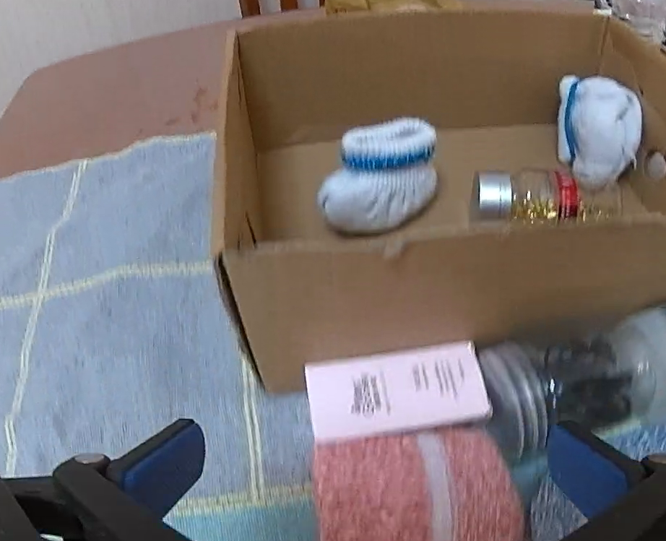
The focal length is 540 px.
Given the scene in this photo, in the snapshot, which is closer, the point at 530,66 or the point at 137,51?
the point at 530,66

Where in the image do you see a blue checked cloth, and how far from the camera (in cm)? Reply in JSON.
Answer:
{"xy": [58, 282], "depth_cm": 33.8}

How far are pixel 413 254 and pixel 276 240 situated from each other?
16.4 cm

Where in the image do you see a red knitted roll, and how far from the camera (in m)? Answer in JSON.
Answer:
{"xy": [412, 498], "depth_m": 0.201}

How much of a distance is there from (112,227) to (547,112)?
0.35 m

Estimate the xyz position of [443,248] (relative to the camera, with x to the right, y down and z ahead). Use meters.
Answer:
(0.041, -0.008, 0.196)

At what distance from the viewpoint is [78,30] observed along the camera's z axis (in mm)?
1039

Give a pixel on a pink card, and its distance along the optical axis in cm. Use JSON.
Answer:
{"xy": [398, 389], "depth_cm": 23.9}

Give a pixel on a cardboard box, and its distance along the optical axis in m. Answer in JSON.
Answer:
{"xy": [454, 274], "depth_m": 0.209}

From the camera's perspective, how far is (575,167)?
36.1 centimetres

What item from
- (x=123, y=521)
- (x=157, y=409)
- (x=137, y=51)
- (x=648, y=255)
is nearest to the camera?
(x=123, y=521)

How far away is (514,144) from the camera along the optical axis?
0.41 metres

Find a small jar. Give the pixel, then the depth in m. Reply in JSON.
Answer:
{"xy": [542, 196], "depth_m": 0.302}

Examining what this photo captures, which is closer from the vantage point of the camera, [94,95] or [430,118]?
[430,118]

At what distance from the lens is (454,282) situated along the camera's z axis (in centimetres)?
21.2

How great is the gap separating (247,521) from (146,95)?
1.424 feet

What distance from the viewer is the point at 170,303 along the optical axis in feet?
1.05

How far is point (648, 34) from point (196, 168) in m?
0.48

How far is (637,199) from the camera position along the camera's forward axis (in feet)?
1.18

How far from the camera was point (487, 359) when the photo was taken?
0.23m

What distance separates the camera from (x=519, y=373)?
218 mm

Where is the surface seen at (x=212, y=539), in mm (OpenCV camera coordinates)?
(-59, 124, 224)
